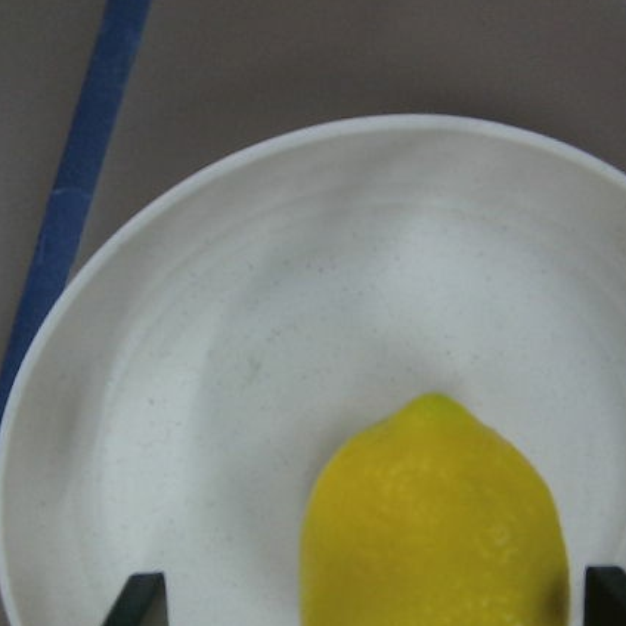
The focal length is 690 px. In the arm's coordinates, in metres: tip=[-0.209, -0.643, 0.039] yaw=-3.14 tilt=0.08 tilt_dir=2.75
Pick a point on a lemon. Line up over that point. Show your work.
Lemon: at (433, 555)
Where the gripper would land: (370, 585)
Gap right in the image ≈ 0.010 m
Gap up in the image ≈ 0.017 m
Image right, in the arm's axes = (cos(yaw), sin(yaw)) = (cos(-3.14), sin(-3.14)) = (-1.000, -0.002)
Image up, in the arm's axes = (-sin(yaw), cos(yaw)) = (0.002, -1.000)
Move = gap right · image right + gap up · image up = 0.010 · (-1.000, -0.002) + 0.017 · (0.002, -1.000) = (-0.010, -0.017) m
Target = tip + move = (-0.209, -0.643) + (-0.010, -0.017) = (-0.219, -0.660) m
Length of the move = √((-0.010)² + (-0.017)²) = 0.01972 m
Lined up before moving (within 0.02 m)? 0.01972 < 0.02, so yes
